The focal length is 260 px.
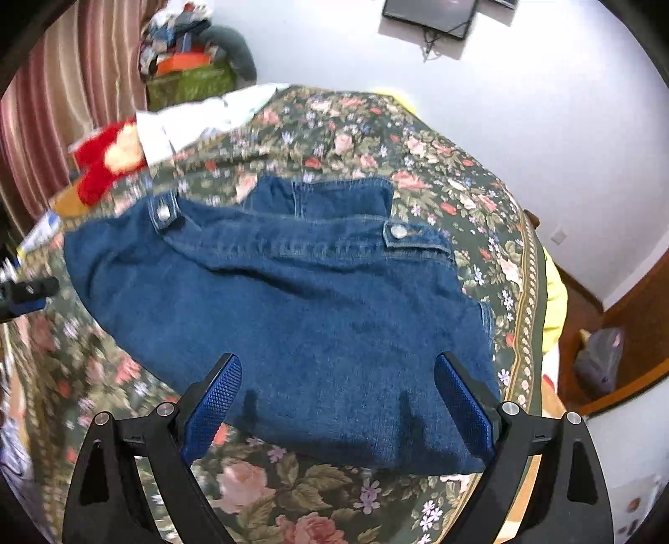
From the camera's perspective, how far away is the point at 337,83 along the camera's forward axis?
110.2 centimetres

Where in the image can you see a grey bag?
[598, 359]

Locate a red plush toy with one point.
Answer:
[109, 159]

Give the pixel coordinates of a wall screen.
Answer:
(430, 13)

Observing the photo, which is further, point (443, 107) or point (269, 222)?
point (443, 107)

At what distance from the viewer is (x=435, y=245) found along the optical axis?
0.25m

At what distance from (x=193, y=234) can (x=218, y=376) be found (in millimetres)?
255

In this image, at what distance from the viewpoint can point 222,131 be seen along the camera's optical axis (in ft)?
1.60

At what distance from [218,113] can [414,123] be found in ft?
1.63

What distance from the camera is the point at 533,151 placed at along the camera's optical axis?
3.047 feet

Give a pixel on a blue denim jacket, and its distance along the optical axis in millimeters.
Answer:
(292, 309), 239 millimeters

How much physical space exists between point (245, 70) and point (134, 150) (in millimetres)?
1229

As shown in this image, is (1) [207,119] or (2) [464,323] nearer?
(2) [464,323]

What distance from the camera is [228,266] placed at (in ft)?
0.85

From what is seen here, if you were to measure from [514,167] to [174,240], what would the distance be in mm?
1528

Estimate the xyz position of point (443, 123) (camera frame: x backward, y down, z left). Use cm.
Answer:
(-107.7, -83.3, -55.6)

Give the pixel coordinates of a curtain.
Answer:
(50,109)

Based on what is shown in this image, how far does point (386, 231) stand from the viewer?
253mm

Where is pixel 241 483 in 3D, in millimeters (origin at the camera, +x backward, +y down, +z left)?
(-141, 152, 72)

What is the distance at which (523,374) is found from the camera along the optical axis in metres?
0.22

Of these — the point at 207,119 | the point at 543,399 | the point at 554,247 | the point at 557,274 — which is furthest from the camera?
the point at 554,247

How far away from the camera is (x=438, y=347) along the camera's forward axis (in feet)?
0.71

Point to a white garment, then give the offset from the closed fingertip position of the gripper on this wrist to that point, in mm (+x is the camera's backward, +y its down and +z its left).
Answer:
[200, 117], offset (-337, -440, 334)
